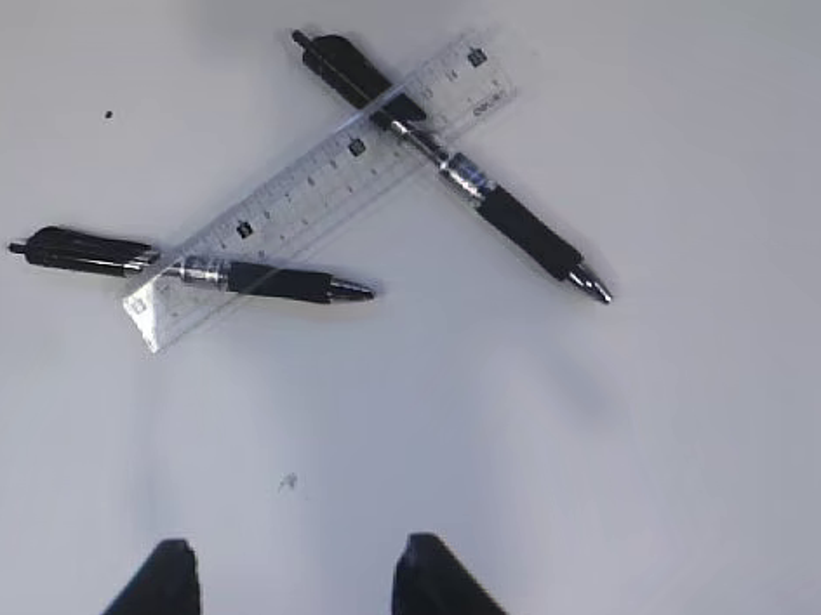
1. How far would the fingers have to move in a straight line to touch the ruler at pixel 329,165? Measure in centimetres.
about 21.0 centimetres
